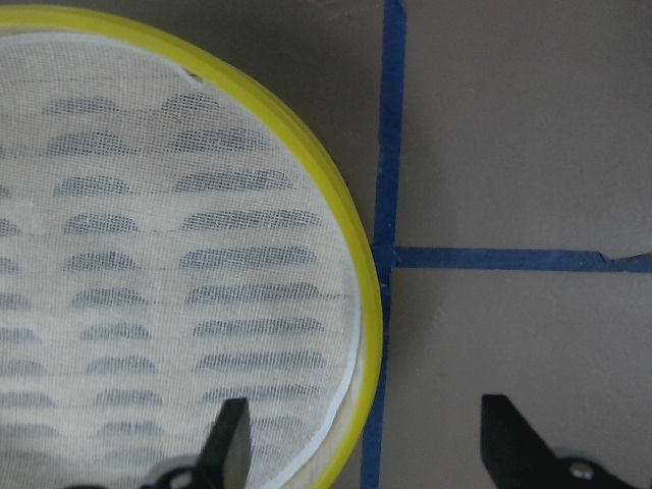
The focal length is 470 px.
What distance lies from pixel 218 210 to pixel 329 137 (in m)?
0.059

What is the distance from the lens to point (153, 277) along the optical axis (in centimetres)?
20.0

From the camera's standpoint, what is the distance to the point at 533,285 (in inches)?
8.85

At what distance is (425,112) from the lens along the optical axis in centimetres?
20.6

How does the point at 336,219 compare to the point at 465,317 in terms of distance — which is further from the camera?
the point at 465,317

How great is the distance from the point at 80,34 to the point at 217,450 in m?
0.143

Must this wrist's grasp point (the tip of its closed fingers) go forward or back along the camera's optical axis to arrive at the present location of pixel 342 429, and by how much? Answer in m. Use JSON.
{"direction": "forward", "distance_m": 0.028}

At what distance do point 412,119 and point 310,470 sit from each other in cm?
15.7

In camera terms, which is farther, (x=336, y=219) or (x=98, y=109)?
(x=98, y=109)

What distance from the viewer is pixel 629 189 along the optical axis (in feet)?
0.702

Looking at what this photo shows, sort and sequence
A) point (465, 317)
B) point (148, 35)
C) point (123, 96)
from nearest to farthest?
point (148, 35) < point (123, 96) < point (465, 317)

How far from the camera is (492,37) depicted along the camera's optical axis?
0.199m

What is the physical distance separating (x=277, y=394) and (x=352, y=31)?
0.160 metres

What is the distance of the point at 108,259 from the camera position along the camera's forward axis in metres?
0.199

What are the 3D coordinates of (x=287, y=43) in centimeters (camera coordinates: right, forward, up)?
(-1.7, 20.0, 8.5)

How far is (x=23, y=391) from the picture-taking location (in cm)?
21.1

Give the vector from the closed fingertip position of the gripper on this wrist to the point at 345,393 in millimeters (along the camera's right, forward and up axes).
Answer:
(-5, 33, -3)

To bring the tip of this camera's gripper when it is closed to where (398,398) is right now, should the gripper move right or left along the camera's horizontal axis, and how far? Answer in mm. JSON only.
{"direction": "right", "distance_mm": 24}

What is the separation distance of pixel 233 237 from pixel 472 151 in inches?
4.36

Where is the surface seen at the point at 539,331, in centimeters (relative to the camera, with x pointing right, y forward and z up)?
(10.3, 23.0, -4.2)

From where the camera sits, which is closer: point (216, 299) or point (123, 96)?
point (123, 96)

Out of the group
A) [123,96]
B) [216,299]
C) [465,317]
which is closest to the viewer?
[123,96]

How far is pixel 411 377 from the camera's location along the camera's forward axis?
9.30 inches

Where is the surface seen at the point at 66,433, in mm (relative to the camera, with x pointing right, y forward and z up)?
(-119, 215, -86)

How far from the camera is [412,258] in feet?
0.727

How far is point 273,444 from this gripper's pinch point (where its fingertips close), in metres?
0.073

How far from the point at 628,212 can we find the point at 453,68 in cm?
10.4
